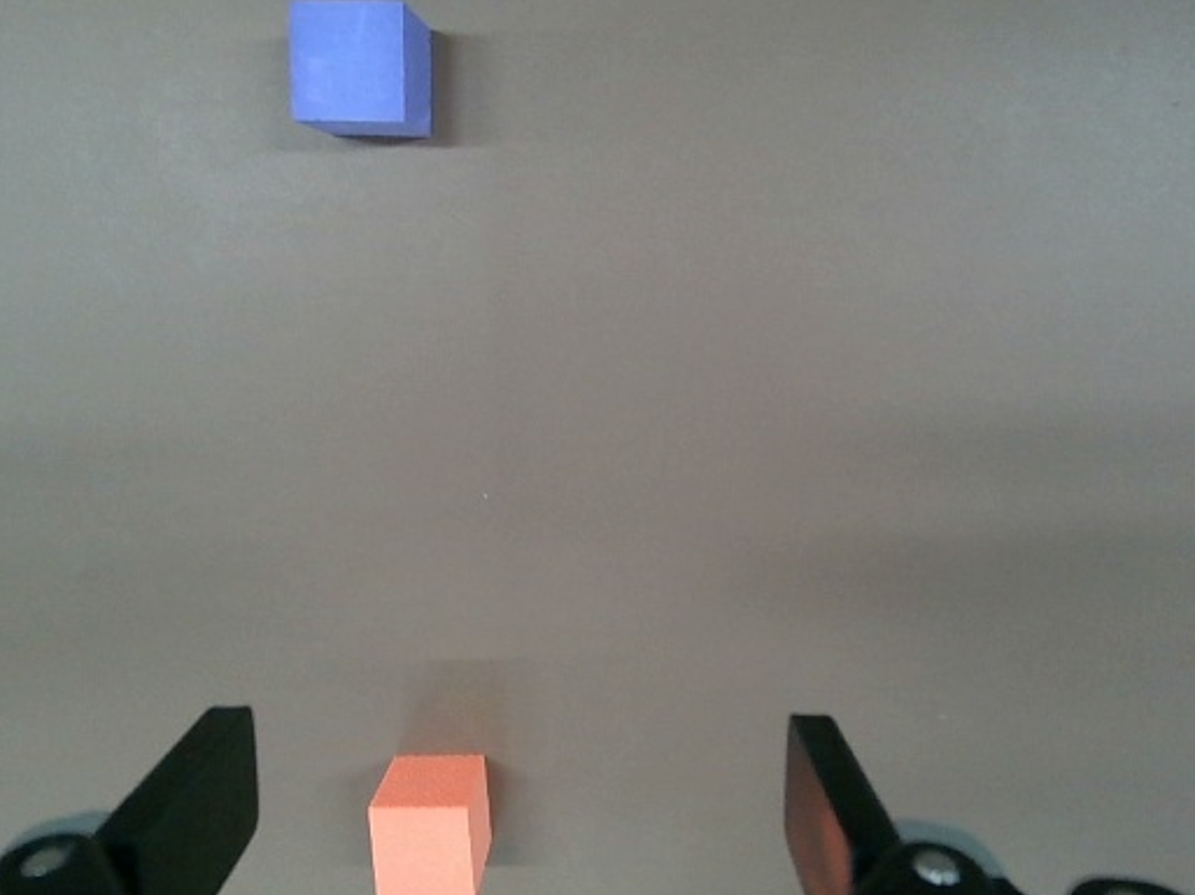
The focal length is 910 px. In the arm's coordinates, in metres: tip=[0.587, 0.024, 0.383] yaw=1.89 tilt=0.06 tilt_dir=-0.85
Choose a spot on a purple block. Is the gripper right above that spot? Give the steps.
Purple block: at (359, 66)
Spot straight below the gripper: (602, 410)
Error right in the image ≈ -0.118 m
Error up in the image ≈ 0.190 m
Image right, in the arm's axes = (cos(yaw), sin(yaw)) = (cos(1.89), sin(1.89)) = (-0.314, 0.949)
Image up, in the arm's axes = (-sin(yaw), cos(yaw)) = (-0.949, -0.314)
Move = error right · image right + error up · image up = -0.118 · (-0.314, 0.949) + 0.190 · (-0.949, -0.314) = (-0.143, -0.172) m
New position = tip + move = (0.587, 0.024) + (-0.143, -0.172) = (0.444, -0.148) m
Distance to move = √((-0.143)² + (-0.172)²) = 0.224 m
Lined up (within 0.02 m)? 0.224 ≥ 0.02, so no
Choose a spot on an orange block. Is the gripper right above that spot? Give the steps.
Orange block: at (429, 828)
Spot straight below the gripper: (602, 410)
Error right in the image ≈ -0.104 m
Error up in the image ≈ -0.242 m
Image right, in the arm's axes = (cos(yaw), sin(yaw)) = (cos(1.89), sin(1.89)) = (-0.314, 0.949)
Image up, in the arm's axes = (-sin(yaw), cos(yaw)) = (-0.949, -0.314)
Move = error right · image right + error up · image up = -0.104 · (-0.314, 0.949) + (-0.242) · (-0.949, -0.314) = (0.262, -0.023) m
New position = tip + move = (0.587, 0.024) + (0.262, -0.023) = (0.849, 0.001) m
Distance to move = √(0.262² + (-0.023)²) = 0.263 m
Lined up (within 0.02 m)? 0.263 ≥ 0.02, so no
